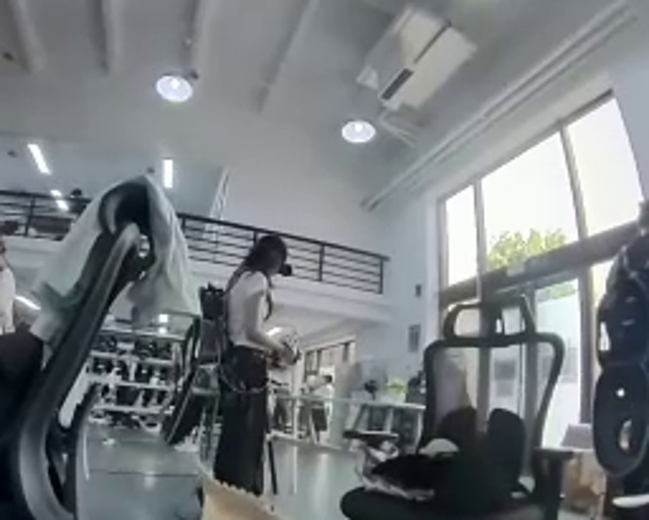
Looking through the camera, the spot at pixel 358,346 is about 666.7 cm away.
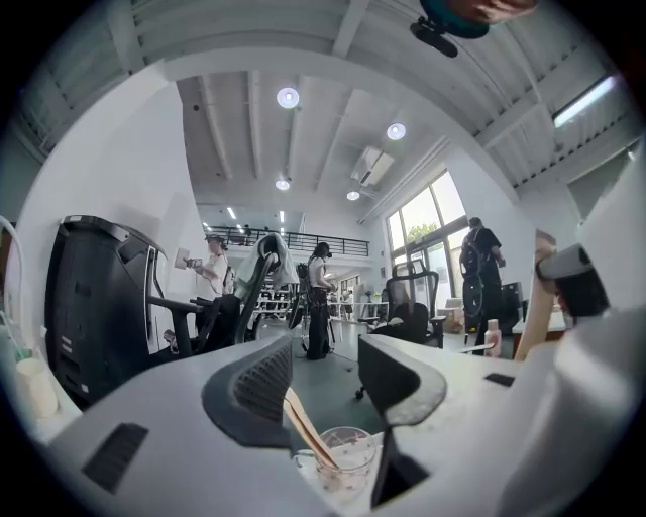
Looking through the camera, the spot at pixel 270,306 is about 534.4 cm away.
